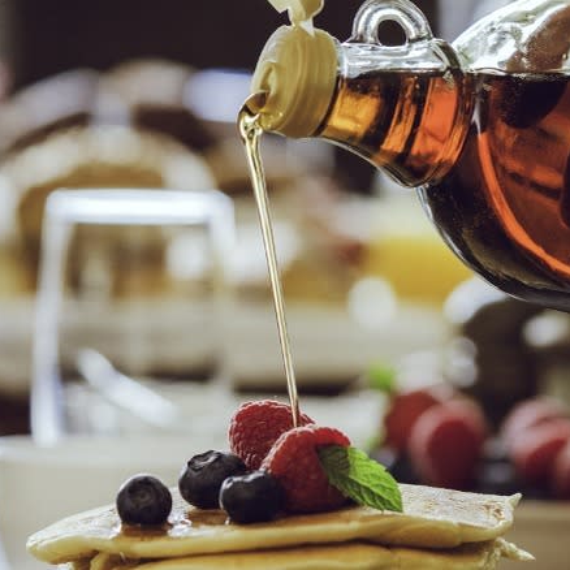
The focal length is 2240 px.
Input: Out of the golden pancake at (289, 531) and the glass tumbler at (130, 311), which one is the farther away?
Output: the glass tumbler
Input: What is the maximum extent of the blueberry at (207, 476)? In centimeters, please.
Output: 1.6 centimetres
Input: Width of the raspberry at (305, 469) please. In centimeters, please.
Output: 2.0 centimetres
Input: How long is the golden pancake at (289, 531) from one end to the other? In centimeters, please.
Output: 11.3 centimetres
